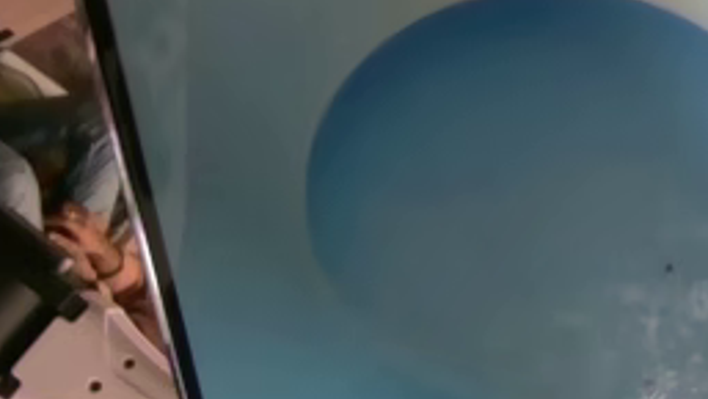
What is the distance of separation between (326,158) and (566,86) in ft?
0.070

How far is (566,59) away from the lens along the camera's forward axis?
0.069 m

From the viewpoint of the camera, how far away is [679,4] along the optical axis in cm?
6.5

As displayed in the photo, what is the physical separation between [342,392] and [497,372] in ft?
0.049

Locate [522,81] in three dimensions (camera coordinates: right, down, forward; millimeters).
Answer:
(14, -10, 71)

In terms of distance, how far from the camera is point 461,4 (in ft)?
0.227

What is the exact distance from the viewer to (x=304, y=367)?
0.291ft

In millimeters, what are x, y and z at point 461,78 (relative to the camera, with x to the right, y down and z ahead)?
(9, -10, 72)

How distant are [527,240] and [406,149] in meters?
0.013

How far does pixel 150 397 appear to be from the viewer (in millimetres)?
500

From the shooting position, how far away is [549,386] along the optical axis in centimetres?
8.5

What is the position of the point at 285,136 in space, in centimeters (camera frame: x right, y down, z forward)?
(-0.5, -0.5, 7.8)

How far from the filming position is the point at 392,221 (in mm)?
79

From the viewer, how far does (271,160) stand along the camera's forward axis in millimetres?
79

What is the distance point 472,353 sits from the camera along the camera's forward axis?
8.4 cm

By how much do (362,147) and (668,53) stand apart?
27 mm
